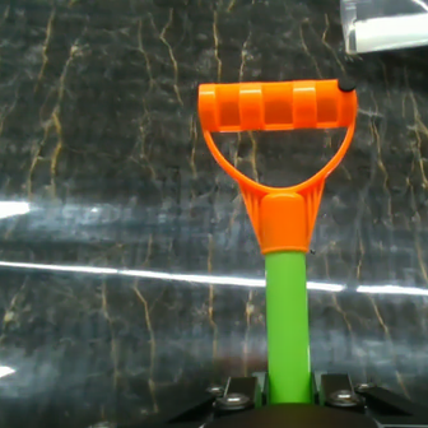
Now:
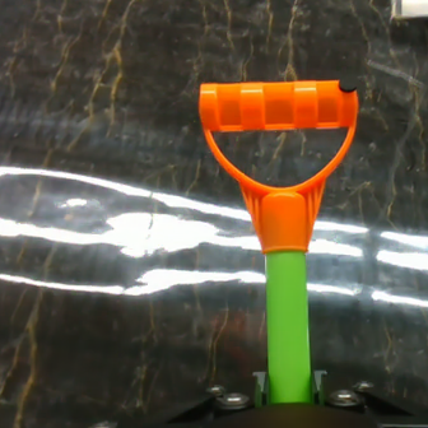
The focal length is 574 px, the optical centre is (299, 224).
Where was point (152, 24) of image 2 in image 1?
[92, 84]
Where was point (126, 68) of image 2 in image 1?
[66, 136]
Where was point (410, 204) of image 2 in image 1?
[380, 262]
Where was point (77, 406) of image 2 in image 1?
out of view
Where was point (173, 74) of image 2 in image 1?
[118, 138]
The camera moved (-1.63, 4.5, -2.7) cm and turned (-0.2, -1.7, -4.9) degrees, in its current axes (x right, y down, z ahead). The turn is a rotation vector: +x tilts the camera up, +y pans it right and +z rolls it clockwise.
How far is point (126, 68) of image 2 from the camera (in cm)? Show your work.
In image 1: (66, 136)
Lens distortion: small
Without the rotation = (66, 136) rotated by (0.2, 1.7, 4.9) degrees = (94, 116)
Parallax in y = 116 - 68 = 48 px
Pixels from centre = 116 - 224 = -108 px
Depth = (focal length × move down - pixels from centre × move ahead) / parallax = (574 × 4.5 - (-108) × (-2.7)) / 48 = (2583 - 291.6) / 48 = 2291.4 / 48 = 47.7 cm
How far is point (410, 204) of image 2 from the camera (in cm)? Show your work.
In image 1: (380, 262)
Lens distortion: small
Without the rotation = (380, 262) rotated by (0.2, 1.7, 4.9) degrees = (394, 268)
Parallax in y = 268 - 204 = 64 px
Pixels from centre = 268 - 224 = 44 px
Depth = (focal length × move down - pixels from centre × move ahead) / parallax = (574 × 4.5 - 44 × (-2.7)) / 64 = (2583 - (-118.8)) / 64 = 2701.8 / 64 = 42.2 cm
